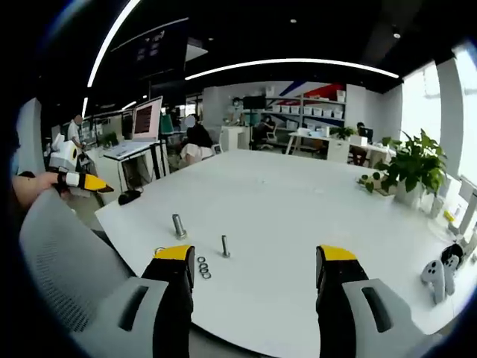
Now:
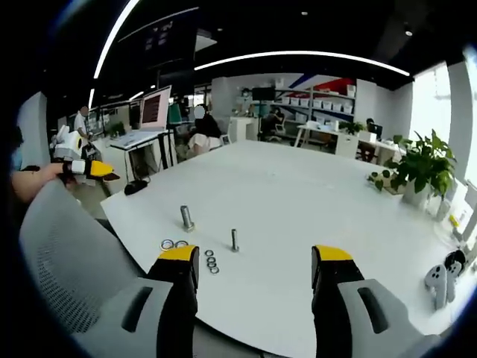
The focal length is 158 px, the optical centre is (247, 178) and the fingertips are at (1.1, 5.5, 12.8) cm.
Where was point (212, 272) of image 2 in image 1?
[204, 277]
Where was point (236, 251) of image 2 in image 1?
[227, 257]
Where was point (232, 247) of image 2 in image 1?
[223, 253]
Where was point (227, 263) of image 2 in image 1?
[219, 269]
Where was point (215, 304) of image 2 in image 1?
[210, 308]
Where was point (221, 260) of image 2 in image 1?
[213, 266]
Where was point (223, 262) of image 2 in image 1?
[214, 268]
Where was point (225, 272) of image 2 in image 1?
[217, 278]
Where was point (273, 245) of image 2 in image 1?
[263, 250]
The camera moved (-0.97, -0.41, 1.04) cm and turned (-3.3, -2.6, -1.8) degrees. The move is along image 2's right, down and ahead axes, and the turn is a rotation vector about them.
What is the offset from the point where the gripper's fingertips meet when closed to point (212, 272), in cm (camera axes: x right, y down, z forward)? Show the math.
Same point in image 1: (204, 277)
Lens distortion: too large to triangulate
Depth ≈ 26.4 cm
Right of the camera ≈ -6.9 cm
Down from the camera ≈ 18.3 cm
From the fingertips = (right, down, depth) − fingertips = (-6.9, 18.3, 26.4) − (1.1, 5.5, 12.8) = (-8.0, 12.8, 13.6) cm
Between the fingers? no
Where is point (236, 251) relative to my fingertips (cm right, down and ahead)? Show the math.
Same point in image 1: (227, 257)
Lens distortion: small
Corrected for the turn = (227, 257) rotated by (3.3, 2.6, 1.8) degrees = (232, 245)
Disparity in y = 245 − 251 = -6 px, too small to triangulate
Depth ≈ 31.7 cm
Right of the camera ≈ -2.4 cm
Down from the camera ≈ 15.9 cm
From the fingertips = (right, down, depth) − fingertips = (-2.4, 15.9, 31.7) − (1.1, 5.5, 12.8) = (-3.5, 10.4, 18.9) cm
Between the fingers? no
